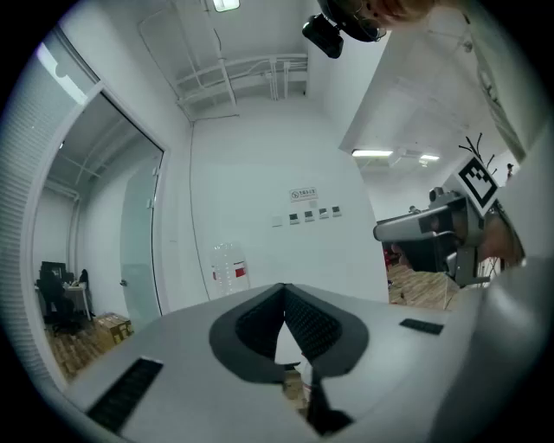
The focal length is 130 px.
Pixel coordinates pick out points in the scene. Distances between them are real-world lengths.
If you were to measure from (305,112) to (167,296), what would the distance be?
259.2 centimetres

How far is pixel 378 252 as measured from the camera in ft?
3.512

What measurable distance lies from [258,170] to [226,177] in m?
0.338

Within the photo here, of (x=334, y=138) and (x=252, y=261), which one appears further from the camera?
(x=334, y=138)

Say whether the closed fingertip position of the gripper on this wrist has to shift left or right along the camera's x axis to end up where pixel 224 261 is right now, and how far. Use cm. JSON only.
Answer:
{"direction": "left", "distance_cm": 38.6}

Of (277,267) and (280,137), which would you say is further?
(280,137)

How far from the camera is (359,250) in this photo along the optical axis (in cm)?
108.0

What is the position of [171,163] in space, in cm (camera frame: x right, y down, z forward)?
(-117.8, -63.1, 112.6)

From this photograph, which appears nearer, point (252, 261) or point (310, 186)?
point (252, 261)

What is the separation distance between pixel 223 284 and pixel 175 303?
0.645m

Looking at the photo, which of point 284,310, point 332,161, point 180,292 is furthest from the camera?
point 332,161

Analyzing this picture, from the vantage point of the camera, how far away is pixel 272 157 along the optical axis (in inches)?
50.80

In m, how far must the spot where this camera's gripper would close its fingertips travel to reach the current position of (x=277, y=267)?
1.015

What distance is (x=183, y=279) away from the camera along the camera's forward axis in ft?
3.423

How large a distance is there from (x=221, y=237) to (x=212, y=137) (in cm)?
129.1

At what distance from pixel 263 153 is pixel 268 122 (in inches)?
20.97

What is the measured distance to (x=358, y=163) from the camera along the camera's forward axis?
3.017 metres

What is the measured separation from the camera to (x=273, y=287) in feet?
0.327

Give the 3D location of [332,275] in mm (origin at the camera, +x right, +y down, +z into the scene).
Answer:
(461, 470, 1042)

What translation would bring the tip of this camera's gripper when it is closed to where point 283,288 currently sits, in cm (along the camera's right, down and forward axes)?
(-0.5, 0.2, -1.0)

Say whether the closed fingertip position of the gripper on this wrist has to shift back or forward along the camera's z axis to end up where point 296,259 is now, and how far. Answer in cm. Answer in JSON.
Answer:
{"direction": "forward", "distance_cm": 96.9}

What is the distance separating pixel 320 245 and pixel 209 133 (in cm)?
188.6

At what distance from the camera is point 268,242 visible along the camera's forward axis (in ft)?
3.647

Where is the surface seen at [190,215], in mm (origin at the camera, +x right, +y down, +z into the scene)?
(-906, -66, 1175)

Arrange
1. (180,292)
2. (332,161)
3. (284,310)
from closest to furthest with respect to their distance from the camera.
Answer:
(284,310) → (180,292) → (332,161)

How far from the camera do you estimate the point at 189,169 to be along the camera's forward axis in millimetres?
1291

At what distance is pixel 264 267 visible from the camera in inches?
42.04
